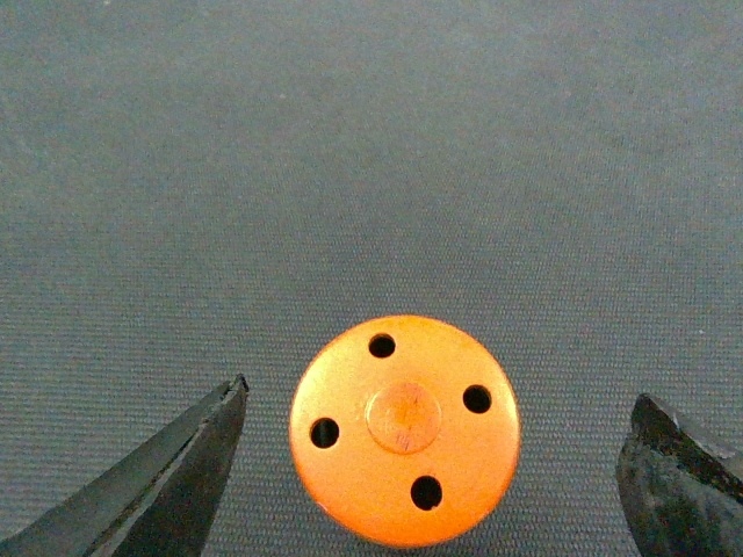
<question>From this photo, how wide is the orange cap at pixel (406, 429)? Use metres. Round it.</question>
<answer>0.04 m</answer>
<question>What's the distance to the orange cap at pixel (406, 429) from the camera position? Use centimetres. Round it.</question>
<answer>9 cm</answer>
